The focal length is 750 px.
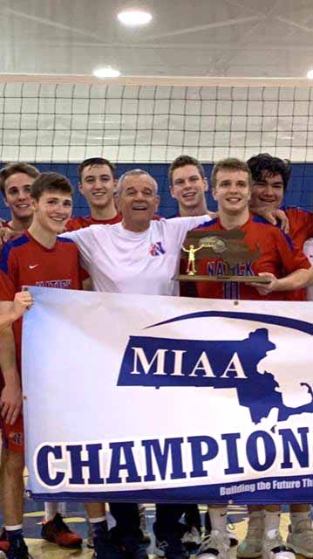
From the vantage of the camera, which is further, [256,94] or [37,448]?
[256,94]

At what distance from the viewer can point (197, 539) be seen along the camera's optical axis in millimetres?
4320

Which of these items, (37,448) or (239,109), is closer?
(37,448)

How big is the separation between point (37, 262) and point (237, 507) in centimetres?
232

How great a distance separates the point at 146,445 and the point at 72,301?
81cm

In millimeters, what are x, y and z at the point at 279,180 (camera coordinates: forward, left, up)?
(4543, -742, 597)

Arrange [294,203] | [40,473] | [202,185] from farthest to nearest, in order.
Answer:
[294,203] > [202,185] > [40,473]

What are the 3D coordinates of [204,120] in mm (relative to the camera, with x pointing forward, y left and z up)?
(12914, -823, 2716)

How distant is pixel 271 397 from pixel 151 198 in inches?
48.2

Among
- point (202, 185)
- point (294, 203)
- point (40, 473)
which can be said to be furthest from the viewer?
point (294, 203)

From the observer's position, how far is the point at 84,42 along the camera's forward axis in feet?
43.4

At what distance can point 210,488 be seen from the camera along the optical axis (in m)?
3.73

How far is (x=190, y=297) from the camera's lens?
400cm

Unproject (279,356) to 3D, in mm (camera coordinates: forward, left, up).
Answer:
(3861, -631, -396)

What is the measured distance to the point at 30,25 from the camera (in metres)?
13.1

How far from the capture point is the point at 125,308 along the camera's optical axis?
3.84m

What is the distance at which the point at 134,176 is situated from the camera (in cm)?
407

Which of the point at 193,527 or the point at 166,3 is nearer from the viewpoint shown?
the point at 193,527

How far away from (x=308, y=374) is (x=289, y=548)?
94 centimetres

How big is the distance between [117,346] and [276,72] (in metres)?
10.5

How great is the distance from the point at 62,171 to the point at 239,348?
8021 mm

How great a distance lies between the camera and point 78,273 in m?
4.14

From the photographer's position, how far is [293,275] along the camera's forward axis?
13.0 feet
